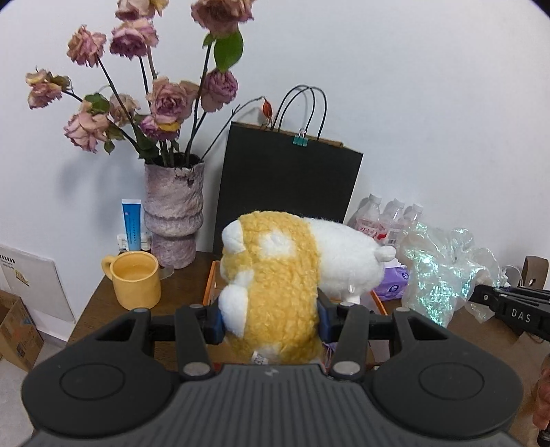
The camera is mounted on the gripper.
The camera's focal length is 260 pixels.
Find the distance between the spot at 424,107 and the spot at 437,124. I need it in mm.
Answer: Close to 66 mm.
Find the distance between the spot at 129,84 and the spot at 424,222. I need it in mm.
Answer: Close to 886 mm.
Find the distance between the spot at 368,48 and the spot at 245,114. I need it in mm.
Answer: Close to 334 mm.
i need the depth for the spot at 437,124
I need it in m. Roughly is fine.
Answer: 0.55 m, roughly.
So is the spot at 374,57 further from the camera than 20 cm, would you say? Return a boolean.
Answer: true
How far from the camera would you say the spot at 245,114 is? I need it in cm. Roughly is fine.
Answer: Depth: 52 cm.
